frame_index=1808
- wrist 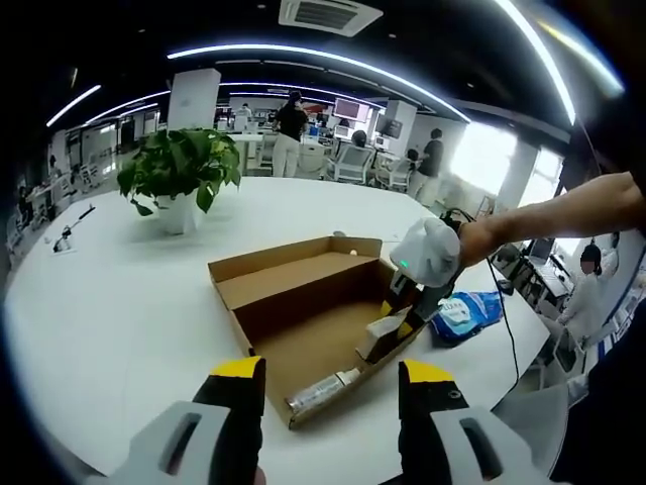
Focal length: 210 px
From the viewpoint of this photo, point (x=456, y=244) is 197 millimetres away.
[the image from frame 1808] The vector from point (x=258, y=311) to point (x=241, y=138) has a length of 3237 millimetres.
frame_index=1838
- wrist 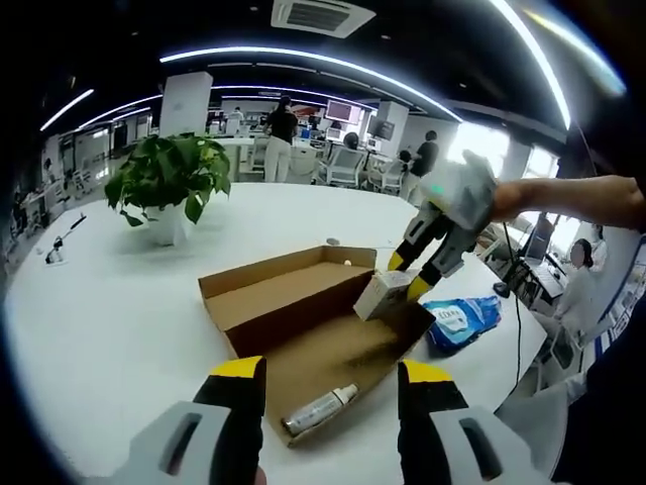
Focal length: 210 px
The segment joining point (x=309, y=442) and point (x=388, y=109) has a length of 6192 millimetres.
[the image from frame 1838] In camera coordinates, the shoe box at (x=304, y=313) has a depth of 325 millimetres.
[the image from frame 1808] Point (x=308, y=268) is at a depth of 391 millimetres.
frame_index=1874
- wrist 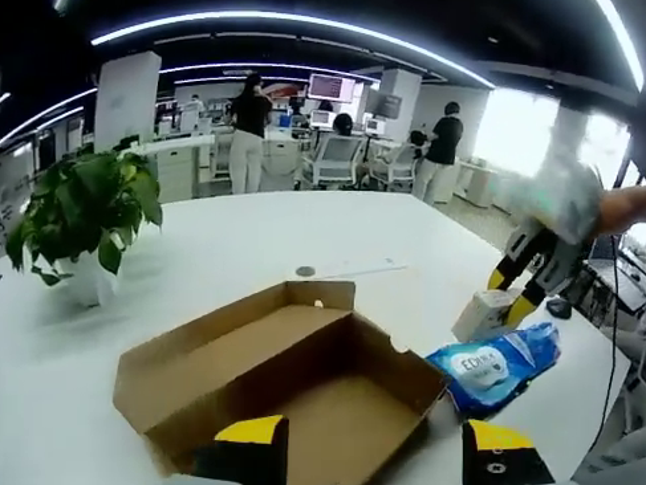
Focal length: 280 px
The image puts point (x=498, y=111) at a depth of 3908 millimetres.
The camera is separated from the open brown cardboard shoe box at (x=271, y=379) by 284 millimetres.
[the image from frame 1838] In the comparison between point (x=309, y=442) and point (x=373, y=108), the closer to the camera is point (x=309, y=442).
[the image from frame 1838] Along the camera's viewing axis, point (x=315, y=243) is 603 millimetres out.
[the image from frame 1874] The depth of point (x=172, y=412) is 198 millimetres.
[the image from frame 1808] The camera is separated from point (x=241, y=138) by 2549 millimetres.
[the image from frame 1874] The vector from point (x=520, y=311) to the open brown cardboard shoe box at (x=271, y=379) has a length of 294 millimetres.
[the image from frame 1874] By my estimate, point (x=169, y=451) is 192 millimetres from the camera.
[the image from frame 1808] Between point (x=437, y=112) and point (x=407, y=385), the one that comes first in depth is point (x=407, y=385).
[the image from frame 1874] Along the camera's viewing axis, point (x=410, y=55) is 4030 millimetres out.
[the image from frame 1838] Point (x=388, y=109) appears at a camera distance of 4408 millimetres.
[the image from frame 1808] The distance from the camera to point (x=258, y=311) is 279 millimetres.
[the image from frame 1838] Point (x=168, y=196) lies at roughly 351 millimetres from the camera.
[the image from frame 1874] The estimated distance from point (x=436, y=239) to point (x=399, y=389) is 620 millimetres.
